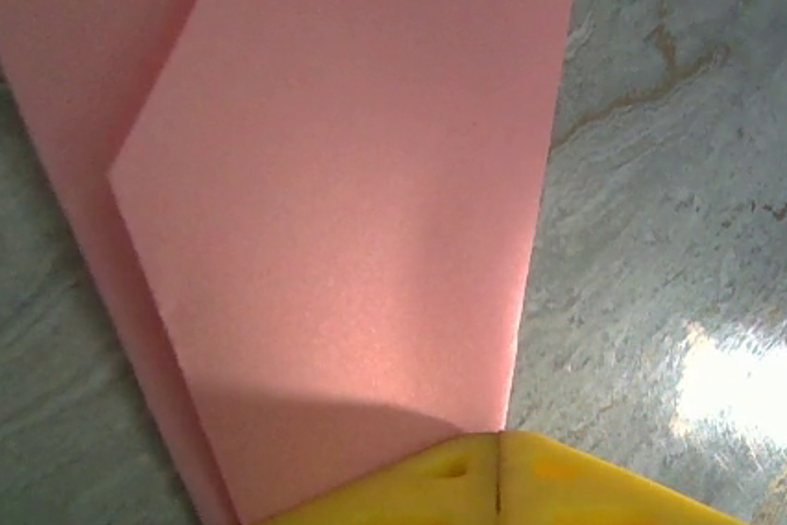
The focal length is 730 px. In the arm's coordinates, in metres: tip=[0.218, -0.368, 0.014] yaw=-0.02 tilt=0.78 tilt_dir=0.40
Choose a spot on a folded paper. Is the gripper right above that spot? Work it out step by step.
Folded paper: pixel (363, 130)
Where the gripper would land: (481, 469)
Gap right in the picture ≈ -0.018 m
Gap up in the picture ≈ 0.045 m
Picture right, in the arm's axes = (cos(yaw), sin(yaw)) = (cos(-0.02), sin(-0.02)) = (1.000, -0.020)
Picture up, in the arm's axes = (-sin(yaw), cos(yaw)) = (0.020, 1.000)
Move = gap right × picture right + gap up × picture up = -0.018 × (1.000, -0.020) + 0.045 × (0.020, 1.000) = (-0.017, 0.045) m
Target = tip + move = (0.218, -0.368) + (-0.017, 0.045) = (0.201, -0.323) m
Length of the move = √((-0.017)² + 0.045²) = 0.048 m
Lined up (within 0.02 m)? 0.048 ≥ 0.02, so no
